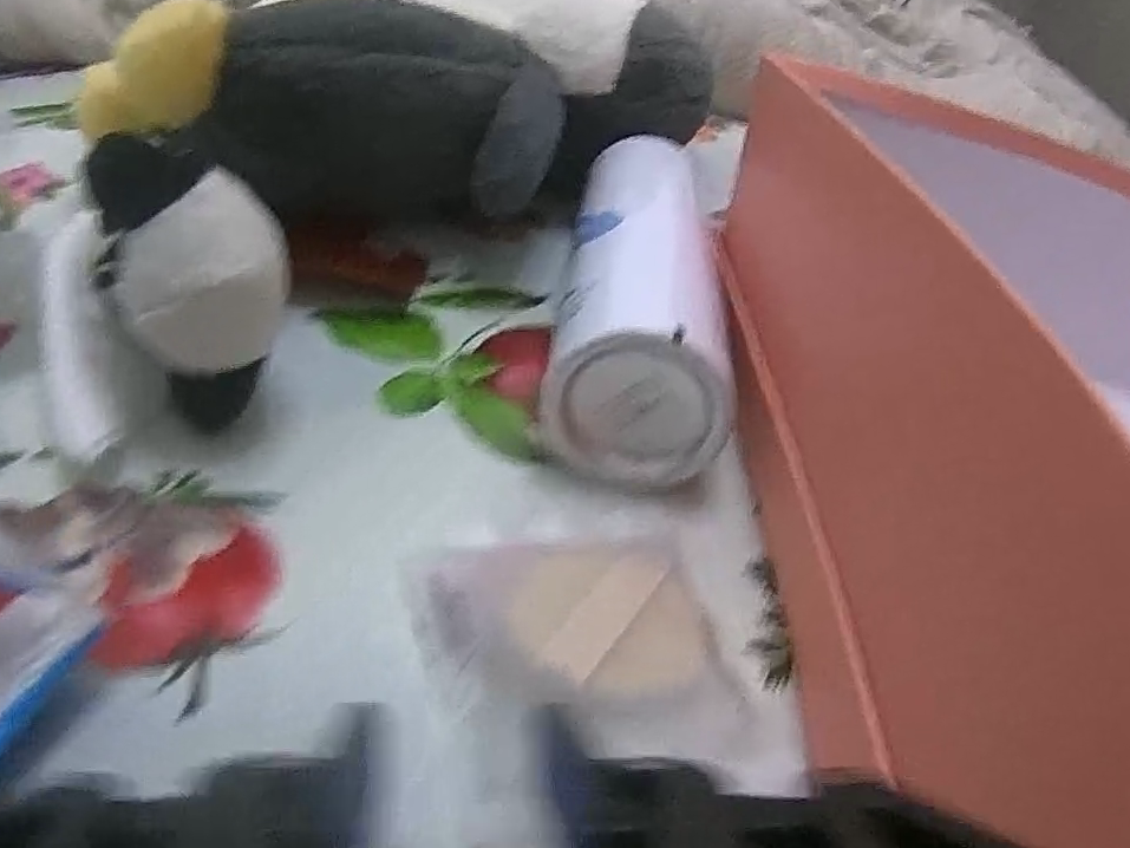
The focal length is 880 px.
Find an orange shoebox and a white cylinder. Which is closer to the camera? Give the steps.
Orange shoebox: at (1069, 442), depth ≈ 11.7 cm
White cylinder: at (635, 393), depth ≈ 25.8 cm
Depths: 11.7 < 25.8
Answer: orange shoebox
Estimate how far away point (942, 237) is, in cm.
16.5
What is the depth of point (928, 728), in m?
0.15
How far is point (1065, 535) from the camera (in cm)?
11.6
